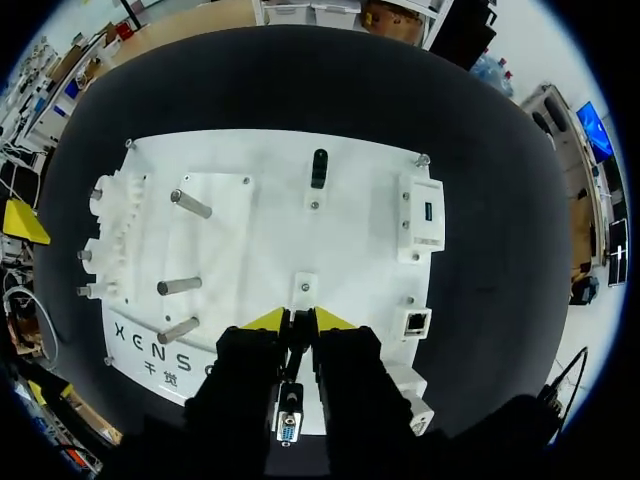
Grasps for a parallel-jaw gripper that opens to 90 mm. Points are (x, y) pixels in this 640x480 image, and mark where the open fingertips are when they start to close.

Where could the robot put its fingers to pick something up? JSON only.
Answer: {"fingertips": [[380, 322], [431, 317]]}

